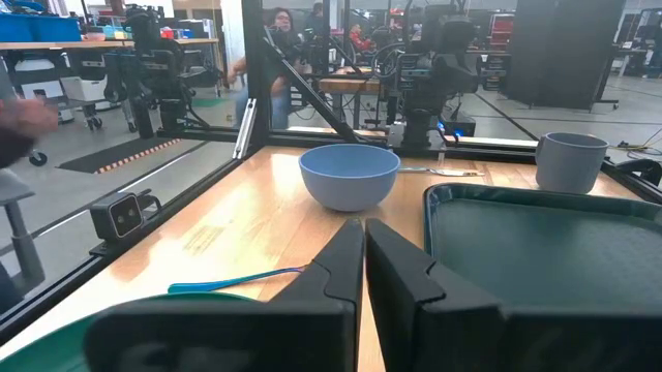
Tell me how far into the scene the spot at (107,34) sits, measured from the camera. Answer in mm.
2714 millimeters.
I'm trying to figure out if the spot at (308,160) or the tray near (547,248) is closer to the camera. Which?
The tray near (547,248).
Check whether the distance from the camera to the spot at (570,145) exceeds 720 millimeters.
No.
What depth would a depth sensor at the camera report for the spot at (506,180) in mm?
612 millimeters.
